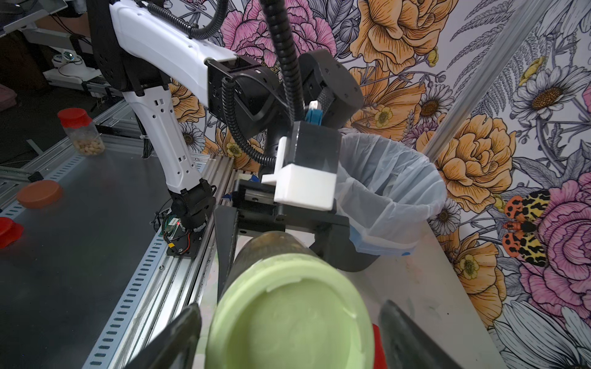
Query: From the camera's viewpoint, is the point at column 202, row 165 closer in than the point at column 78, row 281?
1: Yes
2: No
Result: 2: No
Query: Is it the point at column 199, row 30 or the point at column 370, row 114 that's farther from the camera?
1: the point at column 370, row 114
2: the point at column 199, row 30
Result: 1: the point at column 370, row 114
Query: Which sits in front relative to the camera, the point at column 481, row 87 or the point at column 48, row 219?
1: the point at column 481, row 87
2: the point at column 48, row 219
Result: 2: the point at column 48, row 219
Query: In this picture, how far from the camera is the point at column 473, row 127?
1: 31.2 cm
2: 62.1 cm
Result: 2: 62.1 cm
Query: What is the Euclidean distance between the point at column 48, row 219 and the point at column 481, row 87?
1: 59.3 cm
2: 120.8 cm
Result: 2: 120.8 cm
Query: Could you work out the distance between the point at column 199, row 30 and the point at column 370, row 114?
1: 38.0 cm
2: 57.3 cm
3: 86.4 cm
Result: 2: 57.3 cm
